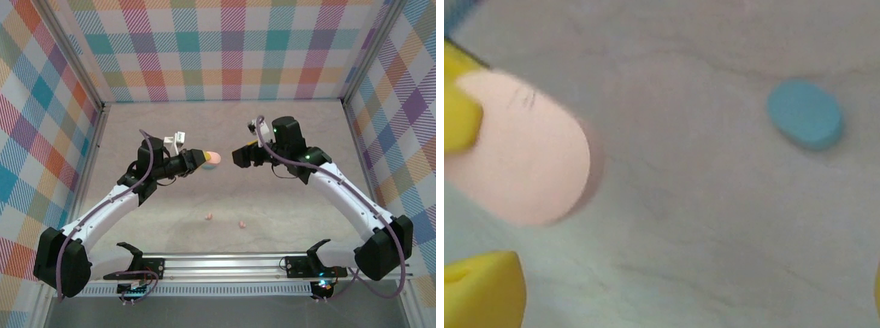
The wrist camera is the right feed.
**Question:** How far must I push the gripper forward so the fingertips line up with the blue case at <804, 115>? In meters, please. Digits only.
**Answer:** 0.238

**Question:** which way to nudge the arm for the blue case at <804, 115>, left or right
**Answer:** right

